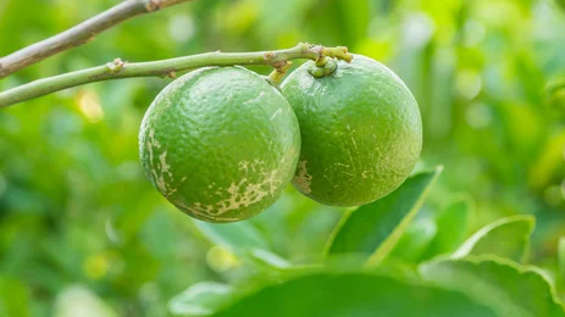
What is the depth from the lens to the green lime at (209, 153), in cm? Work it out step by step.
Opposite edges: (138, 144), (301, 144)
Actual span across the view ≈ 4.1 cm
Span in the image = 301 - 138 = 163 px
Focal length ≈ 1620 px
Distance = focal length · actual span / span in the image = 1620 · 4.1 / 163 = 40.7 cm
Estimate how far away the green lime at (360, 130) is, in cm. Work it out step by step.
Opposite edges: (353, 54), (353, 206)
Actual span across the view ≈ 4.0 cm
Span in the image = 206 - 54 = 152 px
Distance = focal length · actual span / span in the image = 1620 · 4.0 / 152 = 42.6 cm
